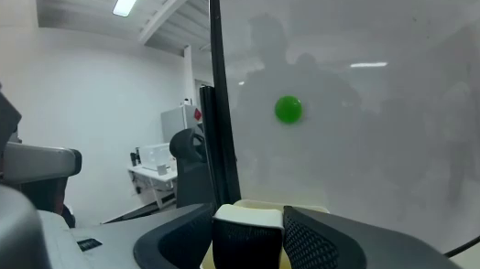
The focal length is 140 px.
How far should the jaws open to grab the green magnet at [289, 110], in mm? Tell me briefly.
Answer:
Side to side, the width of the green magnet at [289, 110] is about 34 millimeters.
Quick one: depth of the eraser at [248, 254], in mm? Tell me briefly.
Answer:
Relative to the camera, the eraser at [248, 254] sits at a depth of 78 millimeters.
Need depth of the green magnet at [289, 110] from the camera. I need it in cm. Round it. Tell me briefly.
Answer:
The depth of the green magnet at [289, 110] is 16 centimeters.
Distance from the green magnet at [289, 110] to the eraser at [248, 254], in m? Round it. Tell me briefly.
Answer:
The estimated distance from the green magnet at [289, 110] to the eraser at [248, 254] is 0.15 meters.
